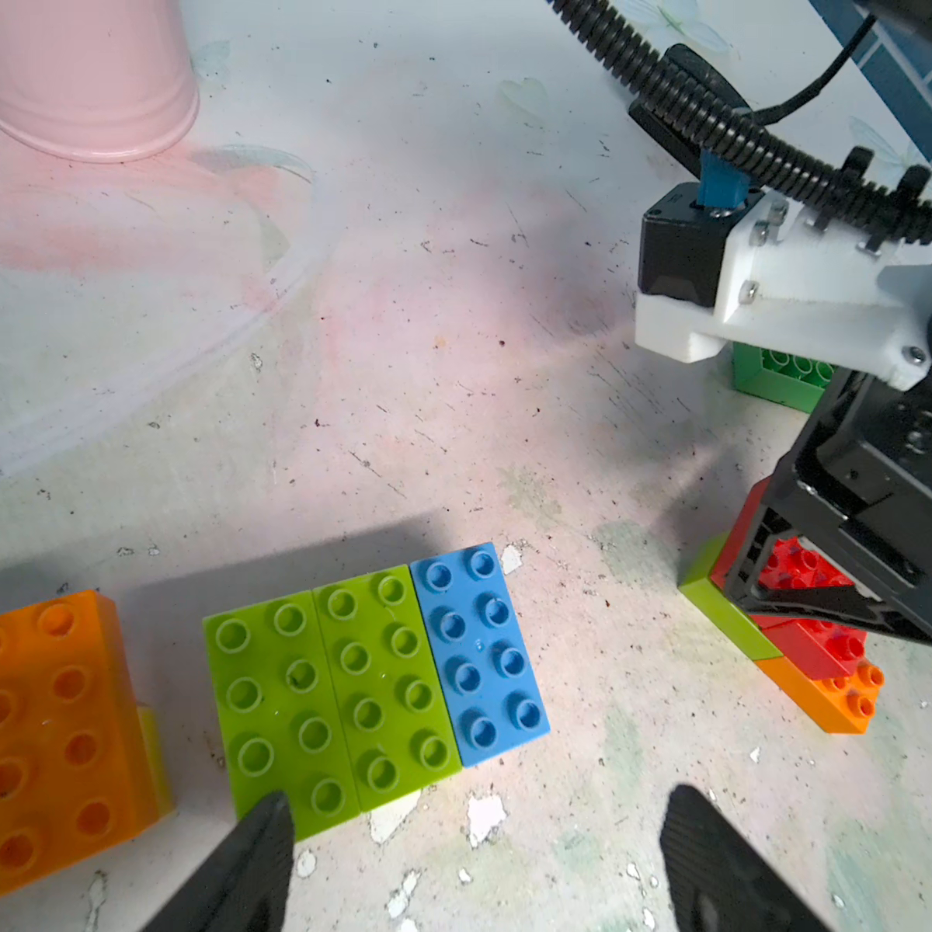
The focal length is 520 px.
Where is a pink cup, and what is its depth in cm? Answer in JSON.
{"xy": [79, 79], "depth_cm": 20.7}
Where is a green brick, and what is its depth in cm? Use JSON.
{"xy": [390, 697], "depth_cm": 16.1}
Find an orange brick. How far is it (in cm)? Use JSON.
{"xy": [64, 778], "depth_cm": 13.4}
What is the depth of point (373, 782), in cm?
15.2
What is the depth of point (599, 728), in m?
0.217
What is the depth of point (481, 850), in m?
0.191
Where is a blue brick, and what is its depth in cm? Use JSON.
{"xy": [499, 716], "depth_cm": 16.9}
